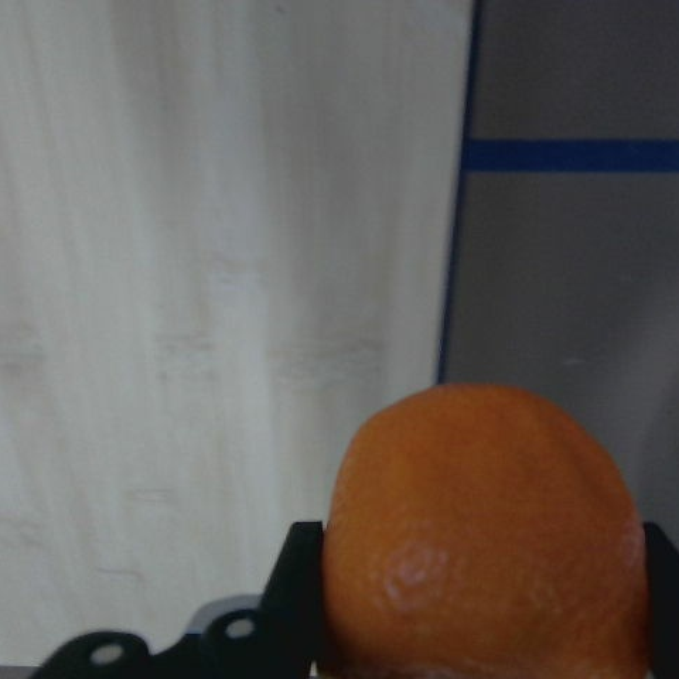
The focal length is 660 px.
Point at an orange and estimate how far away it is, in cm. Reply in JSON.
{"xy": [484, 545], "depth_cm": 11.8}
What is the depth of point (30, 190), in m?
0.19
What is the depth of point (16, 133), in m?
0.18
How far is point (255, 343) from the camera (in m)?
0.21
